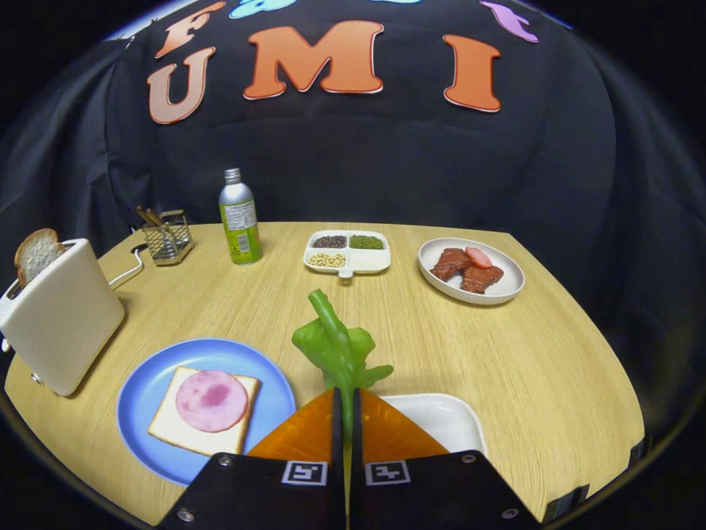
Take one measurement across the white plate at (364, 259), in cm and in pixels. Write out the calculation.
Physical size ≈ 16.3 cm
Opposite edges: (304, 252), (390, 255)
Apparent size = √((390 - 304)² + (255 - 252)²) = 86 px
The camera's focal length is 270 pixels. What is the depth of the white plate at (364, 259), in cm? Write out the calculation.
Depth = focal length × physical size / apparent size = 270 × 16.3 / 86 = 51.2 cm
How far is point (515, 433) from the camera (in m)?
0.195
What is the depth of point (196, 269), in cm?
46.8
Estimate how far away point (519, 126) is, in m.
0.474
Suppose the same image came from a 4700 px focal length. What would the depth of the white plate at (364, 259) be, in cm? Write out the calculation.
Depth = focal length × physical size / apparent size = 4700 × 16.3 / 86 = 890.8 cm
